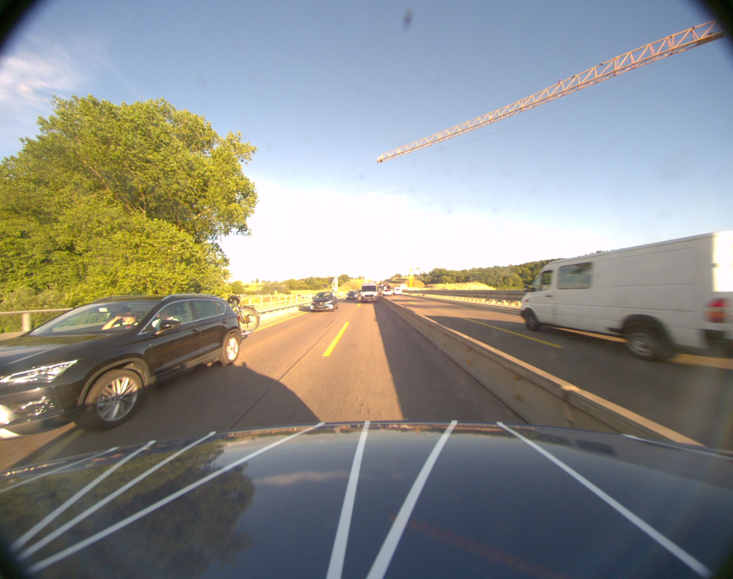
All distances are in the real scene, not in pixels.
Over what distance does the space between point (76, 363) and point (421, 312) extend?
1522 cm

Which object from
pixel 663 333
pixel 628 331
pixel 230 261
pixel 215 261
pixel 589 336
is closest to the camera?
pixel 663 333

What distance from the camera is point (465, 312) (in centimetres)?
1594

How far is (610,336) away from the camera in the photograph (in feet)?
18.5

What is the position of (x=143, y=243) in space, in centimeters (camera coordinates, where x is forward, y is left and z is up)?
(2276, 1988, 429)

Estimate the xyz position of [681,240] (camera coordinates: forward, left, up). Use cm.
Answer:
(431, -524, 86)

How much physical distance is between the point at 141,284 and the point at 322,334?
21269mm

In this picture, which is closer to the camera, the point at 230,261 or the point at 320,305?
the point at 320,305

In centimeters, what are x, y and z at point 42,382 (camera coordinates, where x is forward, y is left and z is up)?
(264, 334, -92)

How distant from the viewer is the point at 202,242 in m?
30.6

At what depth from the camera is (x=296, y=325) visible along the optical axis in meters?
13.0

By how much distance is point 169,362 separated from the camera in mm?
3965

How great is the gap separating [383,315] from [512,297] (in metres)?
9.38

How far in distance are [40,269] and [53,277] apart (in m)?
2.24

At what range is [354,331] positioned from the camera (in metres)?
10.3

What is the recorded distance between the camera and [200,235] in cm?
2642

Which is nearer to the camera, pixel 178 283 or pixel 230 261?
pixel 178 283

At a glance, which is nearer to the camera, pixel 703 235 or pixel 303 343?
pixel 703 235

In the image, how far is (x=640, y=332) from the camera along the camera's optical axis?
5.00 meters

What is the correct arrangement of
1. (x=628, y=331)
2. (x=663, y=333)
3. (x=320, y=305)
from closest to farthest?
(x=663, y=333)
(x=628, y=331)
(x=320, y=305)

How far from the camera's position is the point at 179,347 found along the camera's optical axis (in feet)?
13.9

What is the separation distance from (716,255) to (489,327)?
21.0 ft

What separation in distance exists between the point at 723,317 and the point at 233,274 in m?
38.3
